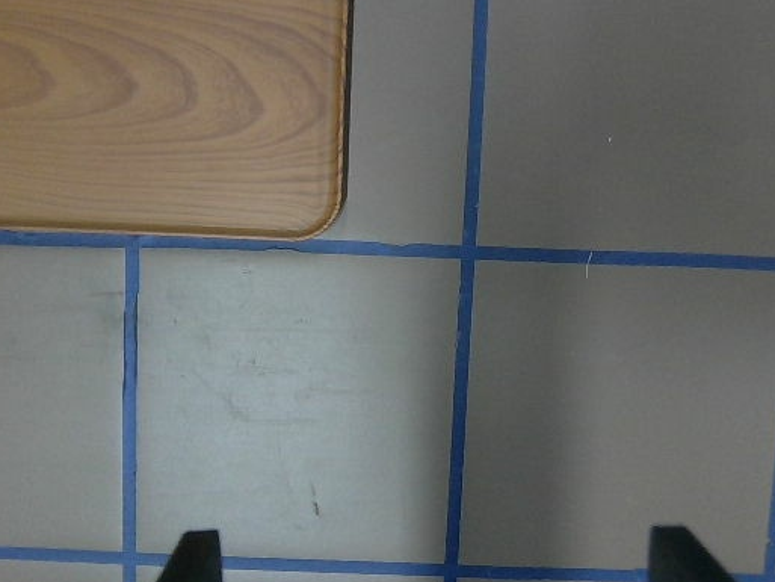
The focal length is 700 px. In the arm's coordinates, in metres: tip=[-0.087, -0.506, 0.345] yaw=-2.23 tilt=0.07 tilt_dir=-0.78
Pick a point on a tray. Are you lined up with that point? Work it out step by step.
Tray: pixel (108, 79)
Where the gripper would land: (393, 349)
Offset right in the picture ≈ -0.195 m
Offset up in the picture ≈ 0.195 m
Picture right, in the arm's axes = (cos(yaw), sin(yaw)) = (cos(-2.23), sin(-2.23)) = (-0.612, -0.790)
Picture up, in the arm's axes = (-sin(yaw), cos(yaw)) = (0.790, -0.612)
Move = offset right × picture right + offset up × picture up = -0.195 × (-0.612, -0.790) + 0.195 × (0.790, -0.612) = (0.273, 0.035) m
New position = tip + move = (-0.087, -0.506) + (0.273, 0.035) = (0.186, -0.471) m
Length of the move = √(0.273² + 0.035²) = 0.275 m
Lined up (within 0.02 m)? 0.275 ≥ 0.02, so no
